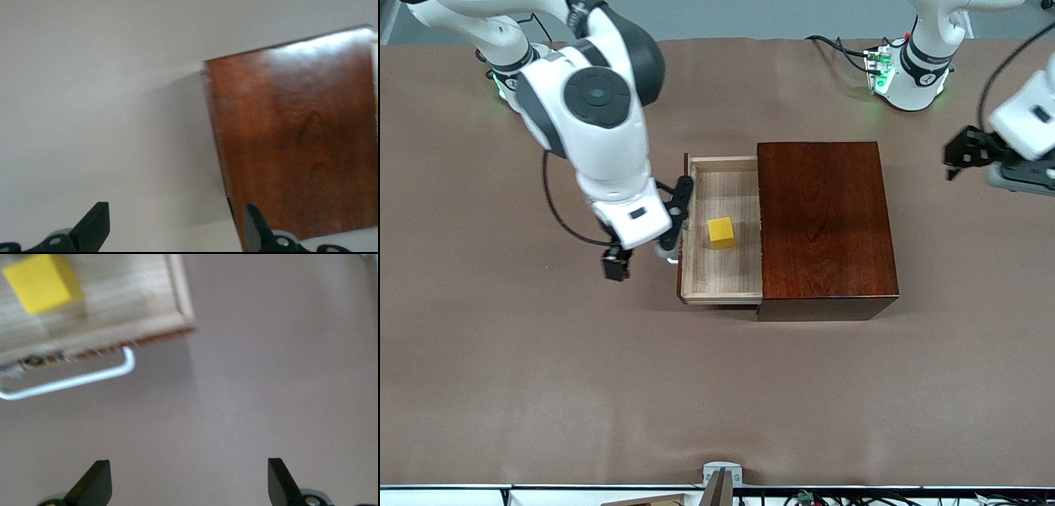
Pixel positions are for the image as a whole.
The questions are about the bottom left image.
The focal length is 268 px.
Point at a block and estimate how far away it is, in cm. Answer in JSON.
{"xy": [41, 283], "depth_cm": 27.3}
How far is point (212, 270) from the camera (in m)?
0.45
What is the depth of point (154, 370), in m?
0.47
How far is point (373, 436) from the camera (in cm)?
55.1
